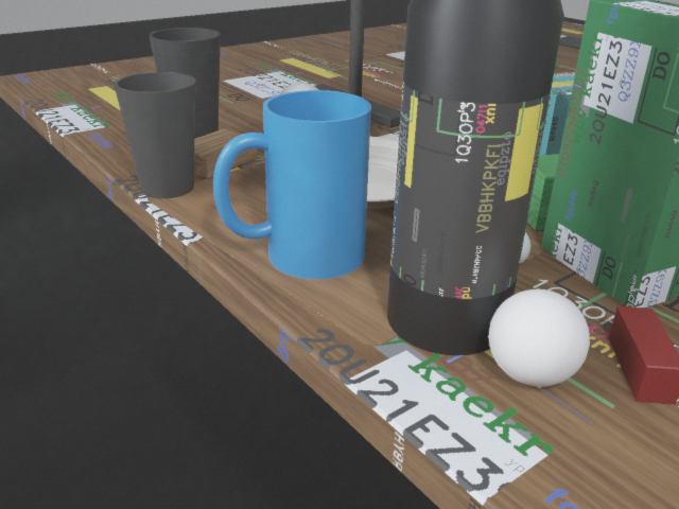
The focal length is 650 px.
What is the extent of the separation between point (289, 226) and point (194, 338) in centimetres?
109.5

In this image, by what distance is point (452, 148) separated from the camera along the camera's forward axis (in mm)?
322

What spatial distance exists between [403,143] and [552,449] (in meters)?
0.17

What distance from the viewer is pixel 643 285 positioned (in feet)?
1.37

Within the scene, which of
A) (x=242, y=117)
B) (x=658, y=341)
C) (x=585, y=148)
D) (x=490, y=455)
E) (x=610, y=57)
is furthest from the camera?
(x=242, y=117)

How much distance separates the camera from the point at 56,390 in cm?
131.4

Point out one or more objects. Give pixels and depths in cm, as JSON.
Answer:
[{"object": "block", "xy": [645, 355], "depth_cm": 34.7}, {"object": "cup", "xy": [160, 129], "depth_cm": 52.6}, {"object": "ball", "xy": [539, 337], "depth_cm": 33.1}, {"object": "mug", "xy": [308, 181], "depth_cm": 41.7}]

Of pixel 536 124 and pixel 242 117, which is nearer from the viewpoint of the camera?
pixel 536 124

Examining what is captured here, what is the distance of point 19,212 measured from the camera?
2008 millimetres

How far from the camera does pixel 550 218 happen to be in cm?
48.1

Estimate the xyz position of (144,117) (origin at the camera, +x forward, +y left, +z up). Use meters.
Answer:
(0.519, 0.155, 0.109)

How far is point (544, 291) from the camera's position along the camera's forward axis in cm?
35.1

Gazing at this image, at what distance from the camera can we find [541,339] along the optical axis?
331mm

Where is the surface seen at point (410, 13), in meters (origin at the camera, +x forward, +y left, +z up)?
(0.319, -0.034, 0.118)

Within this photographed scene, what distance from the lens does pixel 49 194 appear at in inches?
83.71

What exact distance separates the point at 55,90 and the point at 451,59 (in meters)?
0.69

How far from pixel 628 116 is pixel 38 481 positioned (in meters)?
1.10

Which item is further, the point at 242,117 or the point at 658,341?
the point at 242,117
